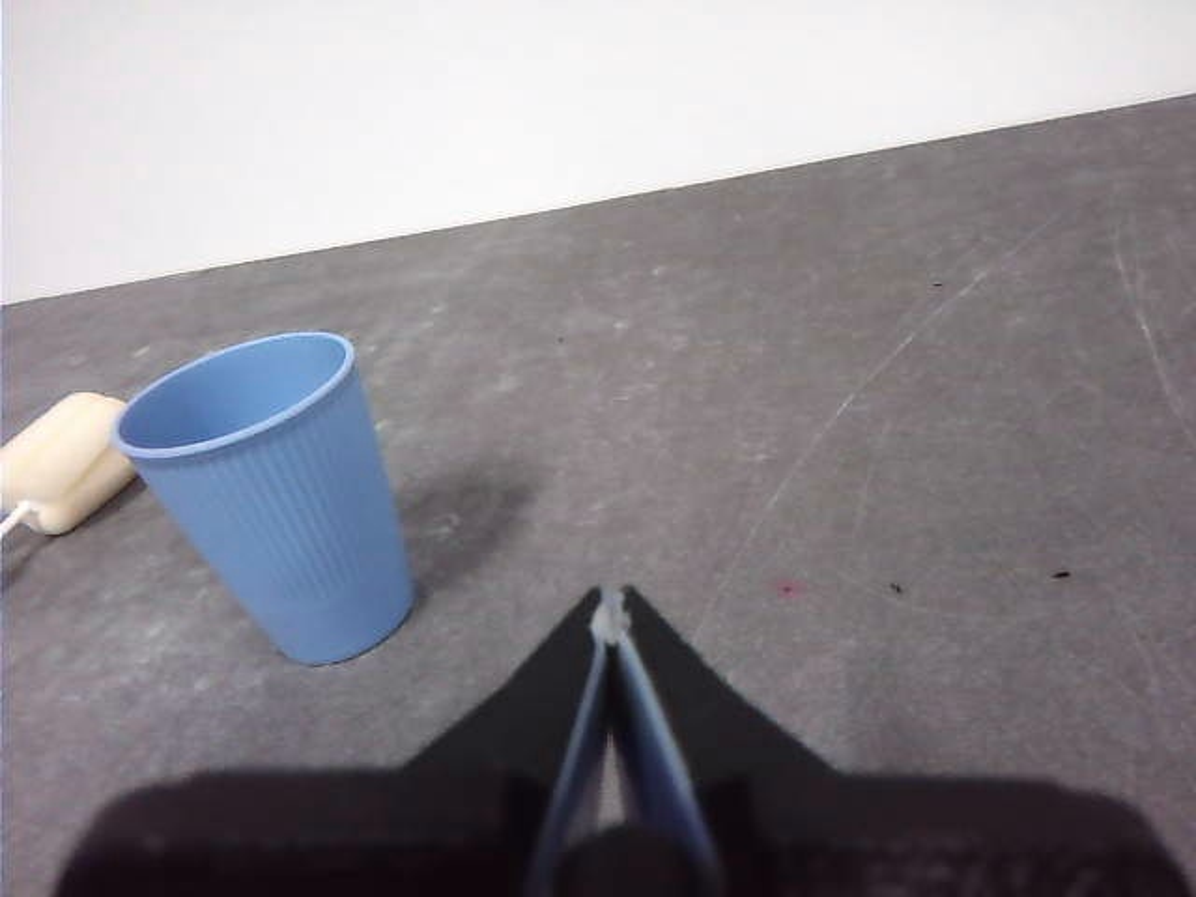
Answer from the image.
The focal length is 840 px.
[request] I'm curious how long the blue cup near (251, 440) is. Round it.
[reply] It's about 5in long.
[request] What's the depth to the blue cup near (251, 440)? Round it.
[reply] Approximately 10in.
